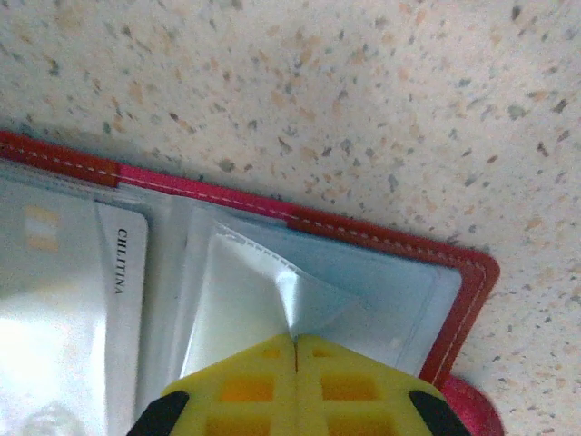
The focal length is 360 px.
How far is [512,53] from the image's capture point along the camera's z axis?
0.259 ft

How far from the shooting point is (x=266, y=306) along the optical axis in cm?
9.8

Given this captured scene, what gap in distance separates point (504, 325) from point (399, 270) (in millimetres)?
38

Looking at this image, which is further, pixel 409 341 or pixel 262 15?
pixel 409 341

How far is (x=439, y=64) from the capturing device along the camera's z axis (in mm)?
80

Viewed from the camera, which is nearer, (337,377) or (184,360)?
(337,377)

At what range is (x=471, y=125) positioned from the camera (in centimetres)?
8.5

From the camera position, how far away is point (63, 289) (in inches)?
3.80

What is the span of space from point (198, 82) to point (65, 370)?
0.092 m

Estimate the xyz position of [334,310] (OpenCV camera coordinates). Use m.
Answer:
(0.012, 0.025, 0.100)

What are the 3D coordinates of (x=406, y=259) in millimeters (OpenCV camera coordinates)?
(31, 10, 97)

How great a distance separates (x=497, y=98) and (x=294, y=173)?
0.051 metres

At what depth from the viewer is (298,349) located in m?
0.081

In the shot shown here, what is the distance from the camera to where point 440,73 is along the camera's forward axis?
0.081 meters

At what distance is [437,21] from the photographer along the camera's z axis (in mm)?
77

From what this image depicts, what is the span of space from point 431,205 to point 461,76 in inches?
1.23

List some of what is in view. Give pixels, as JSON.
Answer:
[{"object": "clear pocket film", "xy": [271, 291]}]

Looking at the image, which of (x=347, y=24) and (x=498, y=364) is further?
(x=498, y=364)
